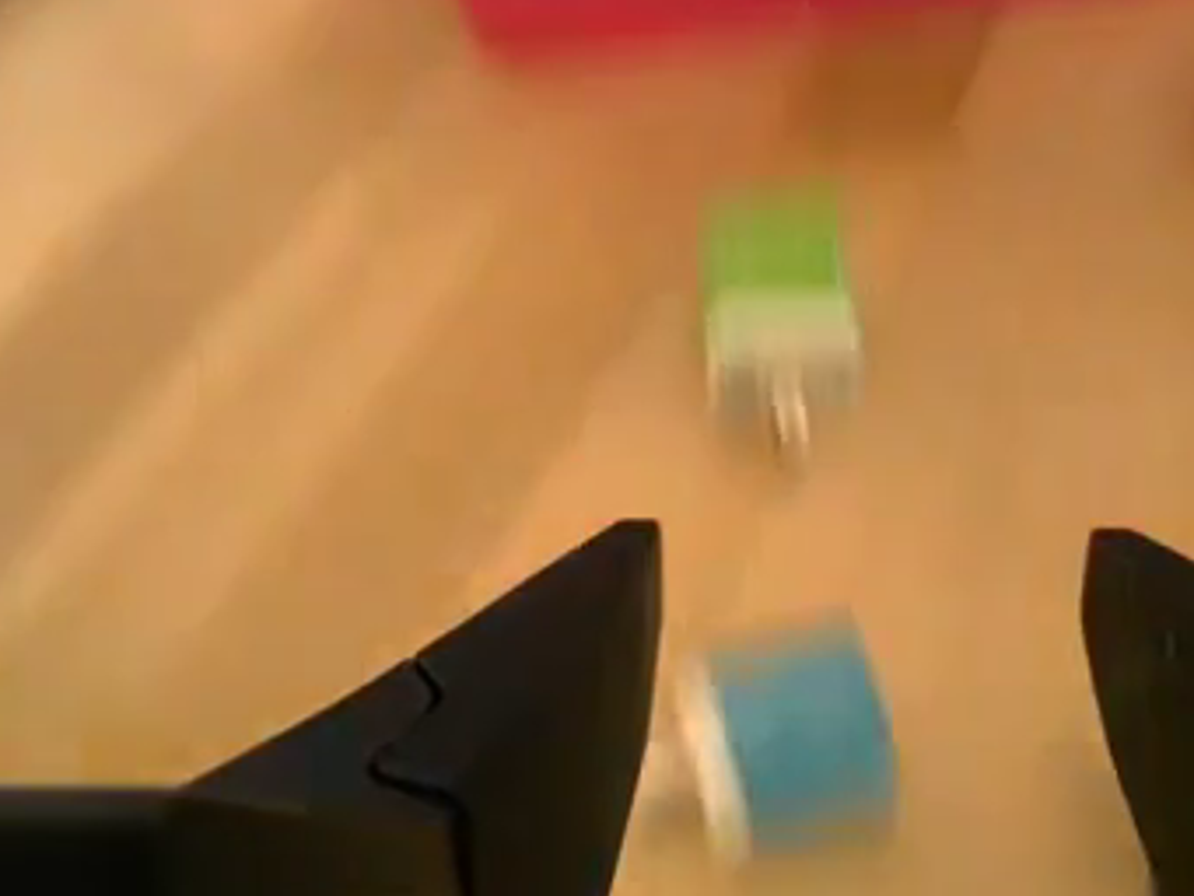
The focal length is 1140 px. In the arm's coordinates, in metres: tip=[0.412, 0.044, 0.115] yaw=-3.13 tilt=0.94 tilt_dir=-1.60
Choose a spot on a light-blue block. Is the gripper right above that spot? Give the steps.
Light-blue block: at (789, 733)
Spot straight below the gripper: (797, 820)
Offset right in the image ≈ -0.002 m
Offset up in the image ≈ 0.013 m
Image right, in the arm's axes = (cos(yaw), sin(yaw)) = (cos(-3.13), sin(-3.13)) = (-1.000, -0.012)
Image up, in the arm's axes = (-sin(yaw), cos(yaw)) = (0.012, -1.000)
Move = offset right × image right + offset up × image up = -0.002 × (-1.000, -0.012) + 0.013 × (0.012, -1.000) = (0.002, -0.013) m
Target = tip + move = (0.412, 0.044) + (0.002, -0.013) = (0.414, 0.031) m
Length of the move = √(0.002² + (-0.013)²) = 0.013 m
Lined up (within 0.02 m)? 0.013 < 0.02, so yes
